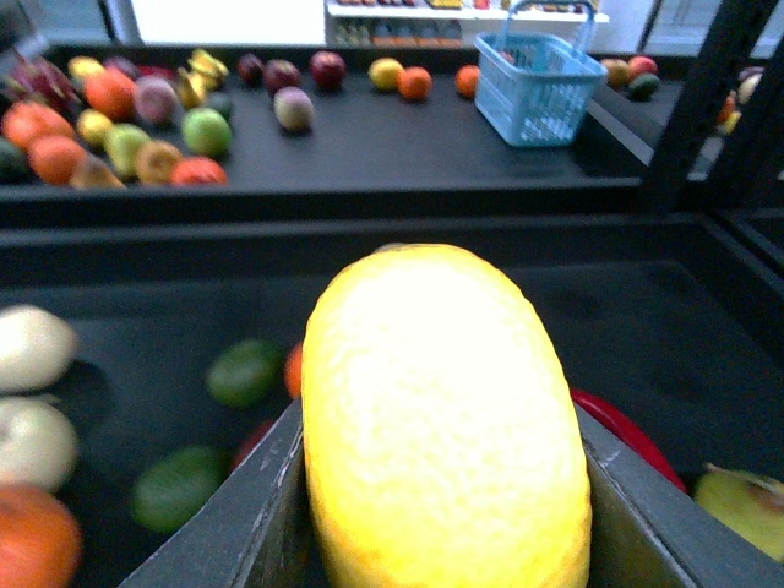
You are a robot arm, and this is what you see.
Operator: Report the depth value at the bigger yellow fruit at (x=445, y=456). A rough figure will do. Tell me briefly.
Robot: Estimated at 7 cm.
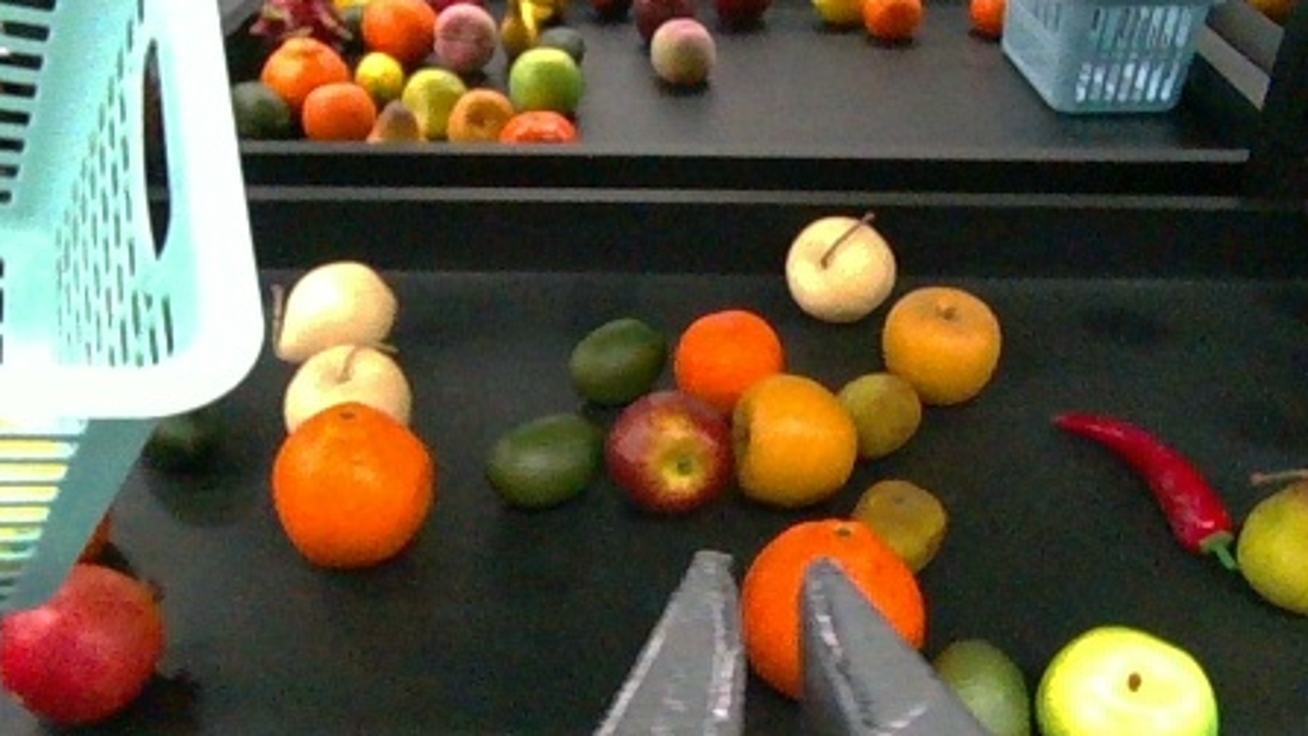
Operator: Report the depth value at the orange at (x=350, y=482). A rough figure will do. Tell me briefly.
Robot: Estimated at 68 cm.
